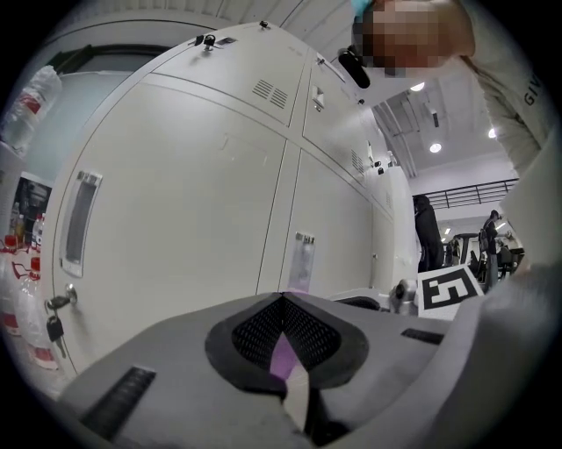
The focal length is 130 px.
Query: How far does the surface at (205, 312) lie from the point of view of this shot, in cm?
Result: 6.9cm
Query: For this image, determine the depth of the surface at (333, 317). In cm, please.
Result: 6.6cm
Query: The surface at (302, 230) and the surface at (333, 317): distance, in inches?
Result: 5.5in
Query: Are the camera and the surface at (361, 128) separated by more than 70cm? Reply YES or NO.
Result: NO
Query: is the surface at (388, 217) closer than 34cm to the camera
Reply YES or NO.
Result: NO
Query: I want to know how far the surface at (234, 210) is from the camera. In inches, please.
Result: 5.7in
